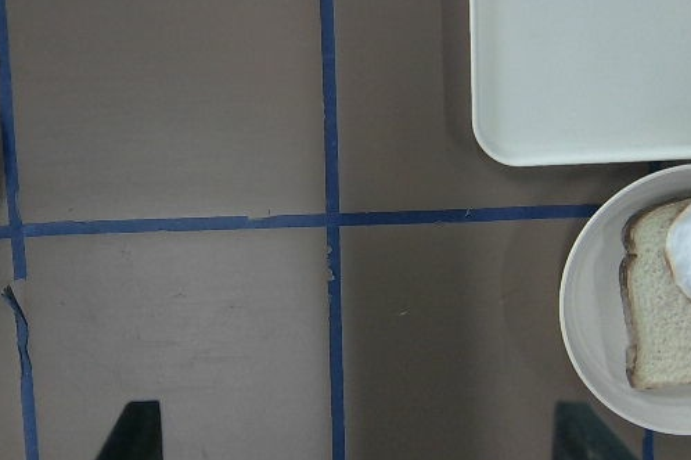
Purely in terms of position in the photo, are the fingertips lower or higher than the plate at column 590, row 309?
lower
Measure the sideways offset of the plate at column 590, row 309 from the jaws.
right 8 inches
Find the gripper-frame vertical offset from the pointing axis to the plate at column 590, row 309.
down 3 inches
